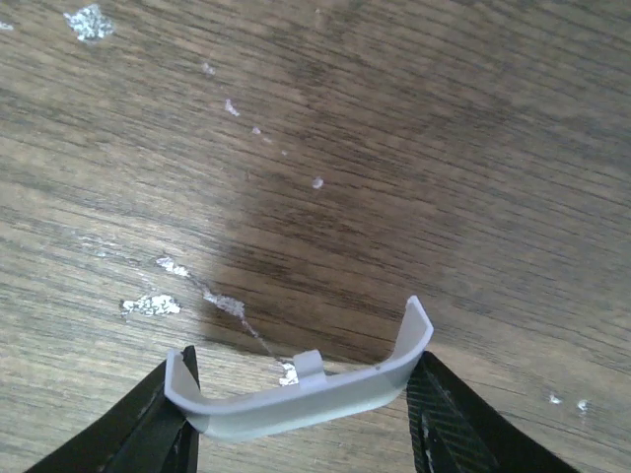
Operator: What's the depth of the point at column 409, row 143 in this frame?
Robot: About 8.5 centimetres.
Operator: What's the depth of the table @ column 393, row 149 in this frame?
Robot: About 8.6 centimetres.
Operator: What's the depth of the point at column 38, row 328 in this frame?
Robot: About 10.7 centimetres.
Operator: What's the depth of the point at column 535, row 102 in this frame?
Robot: About 8.1 centimetres.
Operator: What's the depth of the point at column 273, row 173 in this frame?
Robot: About 8.9 centimetres.
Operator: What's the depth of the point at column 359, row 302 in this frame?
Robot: About 10.1 centimetres.
